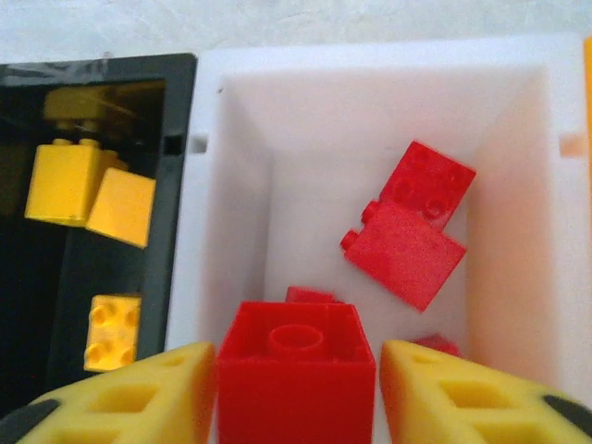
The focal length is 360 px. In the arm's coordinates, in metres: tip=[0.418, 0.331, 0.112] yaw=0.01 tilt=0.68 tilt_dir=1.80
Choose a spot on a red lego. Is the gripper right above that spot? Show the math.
Red lego: at (297, 365)
Where the gripper would land: (297, 360)
Offset right in the picture ≈ 0.003 m
Offset up in the picture ≈ 0.002 m
Picture right, in the arm's axes = (cos(yaw), sin(yaw)) = (cos(0.01), sin(0.01)) = (1.000, 0.010)
Picture up, in the arm's axes = (-sin(yaw), cos(yaw)) = (-0.010, 1.000)
Move = offset right × picture right + offset up × picture up = 0.003 × (1.000, 0.010) + 0.002 × (-0.010, 1.000) = (0.003, 0.002) m
Target = tip + move = (0.418, 0.331) + (0.003, 0.002) = (0.421, 0.333) m
Distance to move = √(0.003² + 0.002²) = 0.004 m
Lined up (within 0.02 m)? 0.004 < 0.02, so yes
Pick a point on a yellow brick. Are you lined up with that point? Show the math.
Yellow brick: at (122, 210)
Where the gripper would land: (297, 360)
Offset right in the picture ≈ -0.093 m
Offset up in the picture ≈ 0.057 m
Picture right, in the arm's axes = (cos(yaw), sin(yaw)) = (cos(0.01), sin(0.01)) = (1.000, 0.010)
Picture up, in the arm's axes = (-sin(yaw), cos(yaw)) = (-0.010, 1.000)
Move = offset right × picture right + offset up × picture up = -0.093 × (1.000, 0.010) + 0.057 × (-0.010, 1.000) = (-0.094, 0.056) m
Target = tip + move = (0.418, 0.331) + (-0.094, 0.056) = (0.324, 0.387) m
Distance to move = √((-0.094)² + 0.056²) = 0.109 m
Lined up (within 0.02 m)? 0.109 ≥ 0.02, so no
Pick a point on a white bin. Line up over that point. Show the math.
White bin: at (301, 131)
Where the gripper would land: (297, 360)
Offset right in the picture ≈ -0.006 m
Offset up in the picture ≈ 0.086 m
Picture right, in the arm's axes = (cos(yaw), sin(yaw)) = (cos(0.01), sin(0.01)) = (1.000, 0.010)
Picture up, in the arm's axes = (-sin(yaw), cos(yaw)) = (-0.010, 1.000)
Move = offset right × picture right + offset up × picture up = -0.006 × (1.000, 0.010) + 0.086 × (-0.010, 1.000) = (-0.007, 0.086) m
Target = tip + move = (0.418, 0.331) + (-0.007, 0.086) = (0.411, 0.417) m
Distance to move = √((-0.007)² + 0.086²) = 0.086 m
Lined up before moving (within 0.02 m)? 0.086 ≥ 0.02, so no
